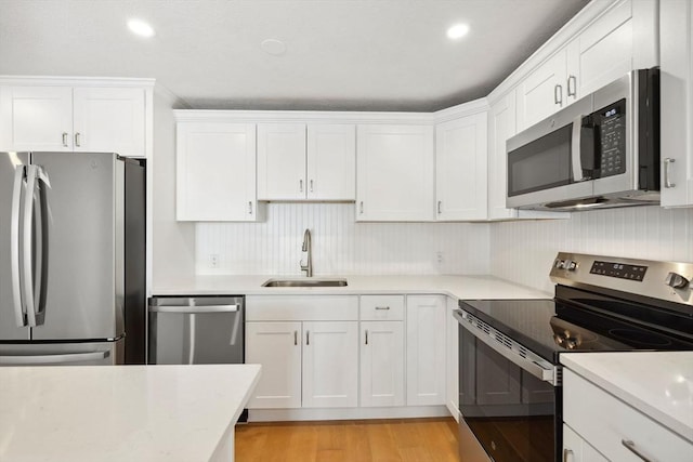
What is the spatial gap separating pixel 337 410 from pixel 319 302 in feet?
2.43

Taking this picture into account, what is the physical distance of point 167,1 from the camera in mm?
1619

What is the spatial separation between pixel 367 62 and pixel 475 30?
2.00 feet

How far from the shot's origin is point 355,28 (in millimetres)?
1830

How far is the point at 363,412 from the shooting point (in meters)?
2.53

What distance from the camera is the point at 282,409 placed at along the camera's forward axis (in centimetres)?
249

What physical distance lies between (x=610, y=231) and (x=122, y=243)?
259 centimetres

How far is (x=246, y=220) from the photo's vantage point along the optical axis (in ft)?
9.27

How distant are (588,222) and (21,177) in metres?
3.04

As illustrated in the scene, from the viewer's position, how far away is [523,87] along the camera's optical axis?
205 centimetres

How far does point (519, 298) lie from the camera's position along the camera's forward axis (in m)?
2.15

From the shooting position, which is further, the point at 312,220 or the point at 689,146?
the point at 312,220

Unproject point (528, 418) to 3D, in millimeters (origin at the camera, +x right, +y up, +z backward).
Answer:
(629, -645, -1301)

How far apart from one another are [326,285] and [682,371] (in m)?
2.27

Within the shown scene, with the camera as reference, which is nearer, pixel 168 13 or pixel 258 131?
pixel 168 13

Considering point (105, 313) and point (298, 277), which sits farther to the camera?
point (298, 277)

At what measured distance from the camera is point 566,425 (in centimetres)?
113

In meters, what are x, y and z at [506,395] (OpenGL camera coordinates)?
(0.63, -0.65, -1.49)

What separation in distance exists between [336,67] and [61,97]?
178 cm

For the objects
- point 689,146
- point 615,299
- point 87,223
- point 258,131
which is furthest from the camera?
point 258,131

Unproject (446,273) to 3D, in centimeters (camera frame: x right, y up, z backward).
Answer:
(85, -36, -320)

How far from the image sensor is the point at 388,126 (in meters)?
2.85

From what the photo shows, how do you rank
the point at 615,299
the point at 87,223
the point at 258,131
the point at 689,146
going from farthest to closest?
1. the point at 258,131
2. the point at 87,223
3. the point at 615,299
4. the point at 689,146
